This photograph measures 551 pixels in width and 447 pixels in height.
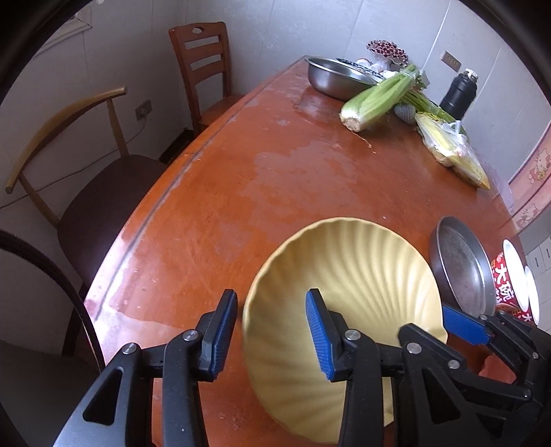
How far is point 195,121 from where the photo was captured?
30.99 inches

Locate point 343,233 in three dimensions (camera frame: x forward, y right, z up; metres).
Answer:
(0.142, 0.049, 0.005)

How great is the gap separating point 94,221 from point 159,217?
1.623 feet

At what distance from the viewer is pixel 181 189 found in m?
0.171

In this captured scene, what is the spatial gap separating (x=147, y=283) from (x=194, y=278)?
0.035 m

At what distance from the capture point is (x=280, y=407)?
82 mm

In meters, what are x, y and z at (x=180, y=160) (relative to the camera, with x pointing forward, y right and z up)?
(0.190, -0.094, 0.081)

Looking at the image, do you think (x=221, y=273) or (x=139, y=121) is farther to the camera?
(x=139, y=121)

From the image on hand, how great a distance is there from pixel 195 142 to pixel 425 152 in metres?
0.408

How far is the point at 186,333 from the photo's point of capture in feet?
0.253

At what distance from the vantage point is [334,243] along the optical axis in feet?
0.461

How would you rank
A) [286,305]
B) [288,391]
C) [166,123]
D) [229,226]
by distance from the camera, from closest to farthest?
1. [288,391]
2. [286,305]
3. [229,226]
4. [166,123]

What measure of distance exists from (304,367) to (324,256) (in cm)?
7.2

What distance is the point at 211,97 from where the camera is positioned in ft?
3.273

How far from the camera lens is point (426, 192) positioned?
238 millimetres

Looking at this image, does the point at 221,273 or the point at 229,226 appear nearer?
the point at 221,273

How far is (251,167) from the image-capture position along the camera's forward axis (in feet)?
0.644

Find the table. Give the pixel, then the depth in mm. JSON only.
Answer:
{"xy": [276, 179], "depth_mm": 192}
